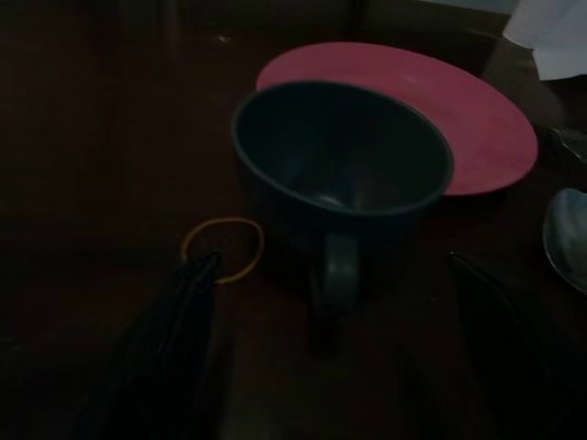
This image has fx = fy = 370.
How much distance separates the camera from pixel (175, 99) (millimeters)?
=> It's roughly 273 millimeters from the lens.
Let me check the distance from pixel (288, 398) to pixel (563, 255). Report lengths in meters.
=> Approximately 0.163 meters.
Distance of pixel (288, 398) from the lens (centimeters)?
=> I'd estimate 13.8 centimeters.
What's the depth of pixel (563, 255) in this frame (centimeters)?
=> Pixel (563, 255) sits about 19.8 centimeters away.
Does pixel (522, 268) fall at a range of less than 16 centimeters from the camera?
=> No.
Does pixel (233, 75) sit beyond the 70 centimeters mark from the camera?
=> No.
